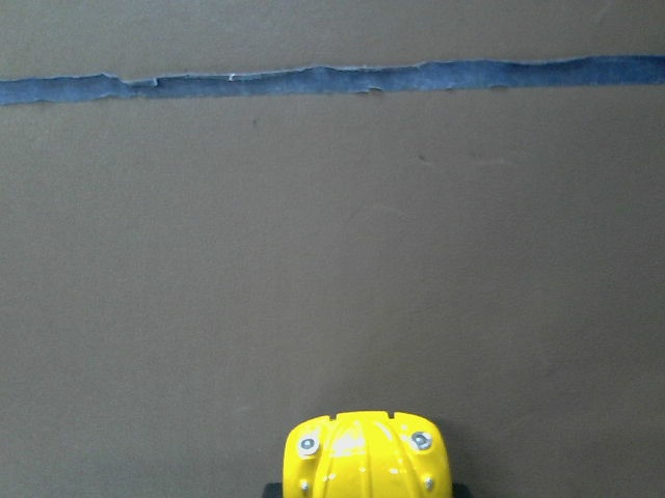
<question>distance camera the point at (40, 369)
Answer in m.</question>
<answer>0.17 m</answer>
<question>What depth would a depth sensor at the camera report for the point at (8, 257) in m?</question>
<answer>0.17 m</answer>
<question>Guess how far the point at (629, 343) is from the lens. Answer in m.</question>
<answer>0.16 m</answer>
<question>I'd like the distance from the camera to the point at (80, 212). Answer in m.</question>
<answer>0.17 m</answer>
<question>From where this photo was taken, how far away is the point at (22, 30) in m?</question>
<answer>0.17 m</answer>
